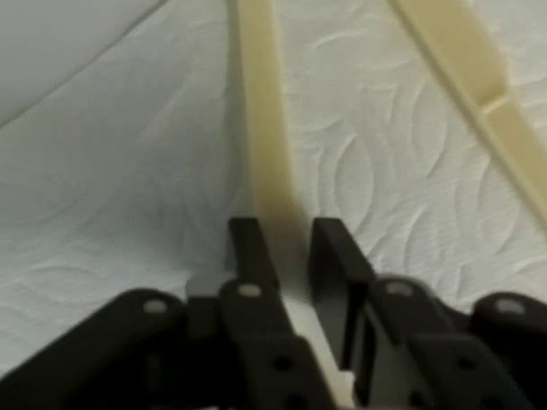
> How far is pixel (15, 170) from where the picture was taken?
17.4 cm
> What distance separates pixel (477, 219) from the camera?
18.8 cm
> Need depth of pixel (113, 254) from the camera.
17.4 cm
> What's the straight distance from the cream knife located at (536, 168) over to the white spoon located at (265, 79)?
7.6 cm
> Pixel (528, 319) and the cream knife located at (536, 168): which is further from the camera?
The cream knife located at (536, 168)
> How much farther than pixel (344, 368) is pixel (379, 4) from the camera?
5.4 cm
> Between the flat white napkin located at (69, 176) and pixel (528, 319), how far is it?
11.5 cm
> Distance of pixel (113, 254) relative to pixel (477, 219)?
9.8 cm
